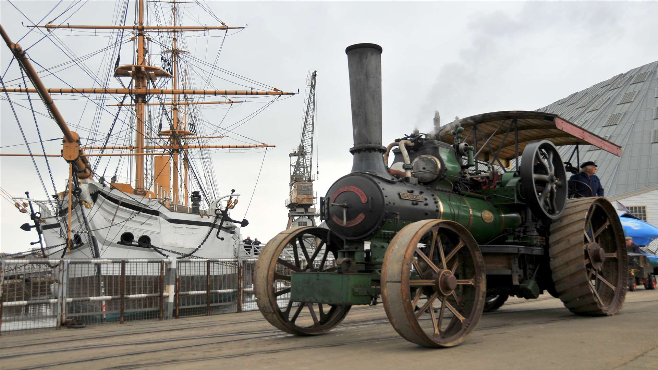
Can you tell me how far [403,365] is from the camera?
4035 mm

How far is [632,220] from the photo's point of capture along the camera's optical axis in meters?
14.9

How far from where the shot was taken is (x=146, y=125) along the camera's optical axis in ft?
88.9

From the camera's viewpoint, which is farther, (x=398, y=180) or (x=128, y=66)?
(x=128, y=66)

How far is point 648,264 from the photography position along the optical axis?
11555mm

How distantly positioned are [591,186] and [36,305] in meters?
8.41

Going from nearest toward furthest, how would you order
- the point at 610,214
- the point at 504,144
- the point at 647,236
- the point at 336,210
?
the point at 336,210 → the point at 610,214 → the point at 504,144 → the point at 647,236

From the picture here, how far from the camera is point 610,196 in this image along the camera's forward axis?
28719 mm

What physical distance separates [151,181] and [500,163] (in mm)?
29091

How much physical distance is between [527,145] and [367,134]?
93.1 inches

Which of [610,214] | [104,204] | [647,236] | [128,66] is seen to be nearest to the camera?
[610,214]

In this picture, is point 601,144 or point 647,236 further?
point 647,236

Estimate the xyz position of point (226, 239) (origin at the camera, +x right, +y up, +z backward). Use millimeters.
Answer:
(-5291, -2800, -27594)

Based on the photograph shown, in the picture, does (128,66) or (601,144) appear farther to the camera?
(128,66)

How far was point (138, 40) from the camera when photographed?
28109 mm

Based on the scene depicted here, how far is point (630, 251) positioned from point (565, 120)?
627 centimetres

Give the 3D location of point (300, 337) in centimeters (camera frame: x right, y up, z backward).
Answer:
(-30, -164, -575)

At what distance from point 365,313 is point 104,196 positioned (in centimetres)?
1541

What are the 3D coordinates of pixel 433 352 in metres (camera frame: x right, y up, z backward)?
(0.89, -1.43, -4.57)

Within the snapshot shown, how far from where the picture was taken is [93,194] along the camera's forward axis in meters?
20.2

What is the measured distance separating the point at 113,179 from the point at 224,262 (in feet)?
52.6

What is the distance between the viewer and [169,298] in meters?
8.45

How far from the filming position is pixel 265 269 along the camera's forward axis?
5656 millimetres
